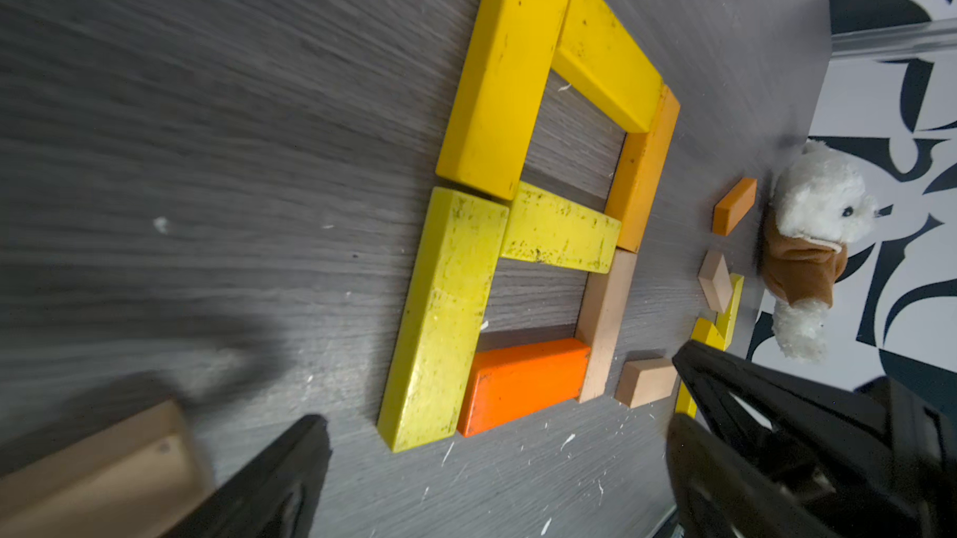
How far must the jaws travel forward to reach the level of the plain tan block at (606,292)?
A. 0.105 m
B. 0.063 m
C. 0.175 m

A

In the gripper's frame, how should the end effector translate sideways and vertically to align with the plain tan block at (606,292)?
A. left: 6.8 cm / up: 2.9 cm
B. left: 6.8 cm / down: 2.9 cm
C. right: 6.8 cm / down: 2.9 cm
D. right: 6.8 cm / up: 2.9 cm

C

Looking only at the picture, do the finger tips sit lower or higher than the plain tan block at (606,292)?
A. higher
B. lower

B

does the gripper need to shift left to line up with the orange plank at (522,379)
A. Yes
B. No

B

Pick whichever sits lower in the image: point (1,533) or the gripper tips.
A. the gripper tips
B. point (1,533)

B

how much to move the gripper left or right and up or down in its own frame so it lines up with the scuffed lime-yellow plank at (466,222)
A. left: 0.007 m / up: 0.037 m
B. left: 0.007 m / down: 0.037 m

A

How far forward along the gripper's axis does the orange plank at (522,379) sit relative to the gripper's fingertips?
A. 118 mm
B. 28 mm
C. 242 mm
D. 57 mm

D

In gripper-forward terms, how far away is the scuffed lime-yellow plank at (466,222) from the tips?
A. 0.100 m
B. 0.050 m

B

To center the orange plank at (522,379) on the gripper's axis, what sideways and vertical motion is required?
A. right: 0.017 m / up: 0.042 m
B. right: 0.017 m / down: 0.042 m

B

